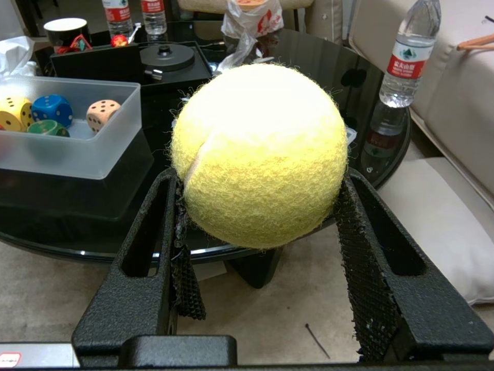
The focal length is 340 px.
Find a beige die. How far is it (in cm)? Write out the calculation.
Pixel: (103, 108)
Edges: (89, 125), (110, 100)
Size in pixels = √((110 − 89)² + (125 − 100)²) = 33 px
True size ≈ 5.4 cm
Distance from the camera = focal length × true size / size in pixels = 340 × 5.4 / 33 = 55.6 cm
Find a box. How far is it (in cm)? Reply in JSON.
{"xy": [80, 156], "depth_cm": 46.1}
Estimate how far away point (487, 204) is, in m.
0.820
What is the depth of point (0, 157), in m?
0.496
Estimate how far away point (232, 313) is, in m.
0.758
